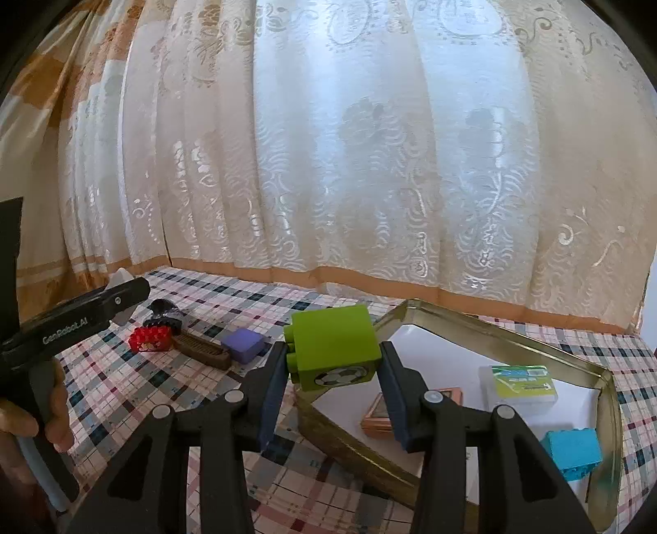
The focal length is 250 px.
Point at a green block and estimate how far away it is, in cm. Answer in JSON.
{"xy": [331, 344], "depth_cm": 11.2}
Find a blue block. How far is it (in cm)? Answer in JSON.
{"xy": [242, 344], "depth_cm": 27.2}
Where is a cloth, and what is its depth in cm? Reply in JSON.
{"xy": [299, 490], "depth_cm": 13.9}
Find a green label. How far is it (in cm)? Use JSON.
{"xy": [516, 380], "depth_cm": 18.1}
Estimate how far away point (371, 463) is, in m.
0.13
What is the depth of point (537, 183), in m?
0.23
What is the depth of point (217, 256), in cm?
48.3
